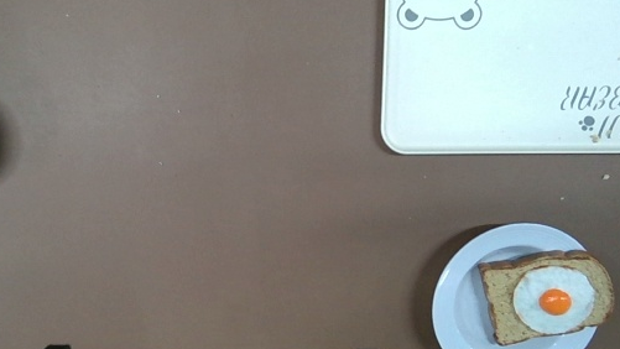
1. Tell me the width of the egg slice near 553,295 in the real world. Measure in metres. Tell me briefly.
The egg slice near 553,295 is approximately 0.096 m in width.
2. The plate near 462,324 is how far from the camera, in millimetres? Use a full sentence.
From where the picture was taken, the plate near 462,324 is about 633 mm away.
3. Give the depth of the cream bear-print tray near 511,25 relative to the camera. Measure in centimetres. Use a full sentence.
The camera is separated from the cream bear-print tray near 511,25 by 59.3 cm.
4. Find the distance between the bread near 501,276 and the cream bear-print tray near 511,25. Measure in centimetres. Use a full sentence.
The 3D distance between the bread near 501,276 and the cream bear-print tray near 511,25 comes to 31.4 cm.
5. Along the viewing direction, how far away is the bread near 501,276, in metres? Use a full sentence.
The bread near 501,276 appears at a camera distance of 0.596 m.
